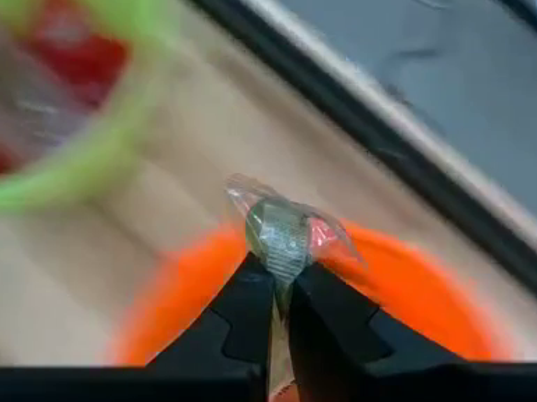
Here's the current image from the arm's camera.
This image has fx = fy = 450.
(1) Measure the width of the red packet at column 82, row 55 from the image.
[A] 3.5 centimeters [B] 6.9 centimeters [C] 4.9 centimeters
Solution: A
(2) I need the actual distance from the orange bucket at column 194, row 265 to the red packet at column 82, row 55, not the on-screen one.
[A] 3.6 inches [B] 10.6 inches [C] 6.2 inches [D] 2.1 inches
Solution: C
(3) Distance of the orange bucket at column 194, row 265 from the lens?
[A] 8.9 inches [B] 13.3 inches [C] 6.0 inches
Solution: C
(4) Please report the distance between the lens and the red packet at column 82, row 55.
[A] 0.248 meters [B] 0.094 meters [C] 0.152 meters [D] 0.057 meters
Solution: A
